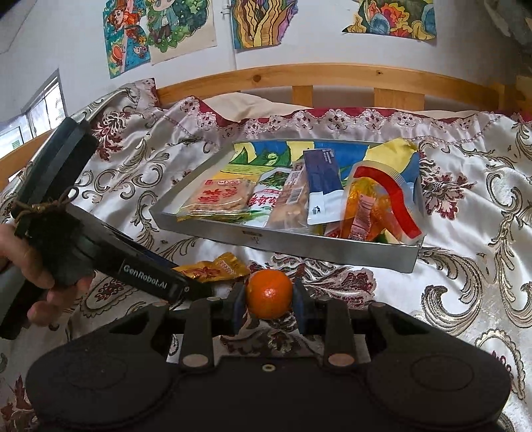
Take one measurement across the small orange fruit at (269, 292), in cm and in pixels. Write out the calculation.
Actual size ≈ 2.9 cm
Edges: (269, 269), (269, 319)
Apparent size = 319 − 269 = 50 px
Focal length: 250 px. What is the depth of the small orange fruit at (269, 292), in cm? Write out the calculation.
Distance from the camera = focal length × actual size ÷ apparent size = 250 × 2.9 ÷ 50 = 14.5 cm
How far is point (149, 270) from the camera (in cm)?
15.2
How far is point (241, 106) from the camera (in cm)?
53.8
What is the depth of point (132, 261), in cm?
14.3
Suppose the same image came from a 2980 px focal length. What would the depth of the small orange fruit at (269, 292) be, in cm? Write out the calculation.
Distance from the camera = focal length × actual size ÷ apparent size = 2980 × 2.9 ÷ 50 = 172.8 cm
